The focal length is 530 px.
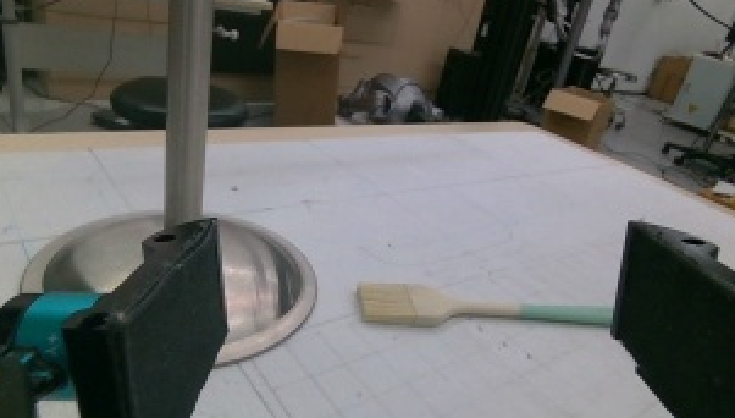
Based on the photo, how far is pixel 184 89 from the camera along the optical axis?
0.241 meters

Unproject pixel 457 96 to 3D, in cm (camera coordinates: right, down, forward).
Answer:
(59.0, -73.2, 348.2)

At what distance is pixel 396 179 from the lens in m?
0.491

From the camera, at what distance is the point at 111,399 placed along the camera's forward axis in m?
0.064

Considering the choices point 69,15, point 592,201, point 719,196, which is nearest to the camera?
point 592,201

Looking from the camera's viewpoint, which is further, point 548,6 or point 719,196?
point 548,6

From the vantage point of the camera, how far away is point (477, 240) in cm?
40.6

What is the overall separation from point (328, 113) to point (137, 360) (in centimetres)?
244.8

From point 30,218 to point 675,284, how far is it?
34.3 cm

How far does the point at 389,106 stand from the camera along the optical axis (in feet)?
8.976

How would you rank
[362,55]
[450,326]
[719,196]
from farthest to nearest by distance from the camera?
1. [362,55]
2. [719,196]
3. [450,326]

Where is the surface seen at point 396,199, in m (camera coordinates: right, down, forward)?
(0.025, -0.008, 0.448)

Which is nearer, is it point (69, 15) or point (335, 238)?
point (335, 238)

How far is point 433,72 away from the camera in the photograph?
360.5 centimetres

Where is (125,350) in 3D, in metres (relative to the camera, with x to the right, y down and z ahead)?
(-0.029, 0.017, 0.063)

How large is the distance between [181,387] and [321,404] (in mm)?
162

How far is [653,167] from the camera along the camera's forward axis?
10.995 ft

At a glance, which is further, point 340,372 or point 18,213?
point 18,213

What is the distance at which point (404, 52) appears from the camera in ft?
11.009

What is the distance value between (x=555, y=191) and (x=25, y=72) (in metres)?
2.477

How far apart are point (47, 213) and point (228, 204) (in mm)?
112

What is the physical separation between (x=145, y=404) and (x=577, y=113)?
10.434 ft

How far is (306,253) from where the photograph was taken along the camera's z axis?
34.1 centimetres
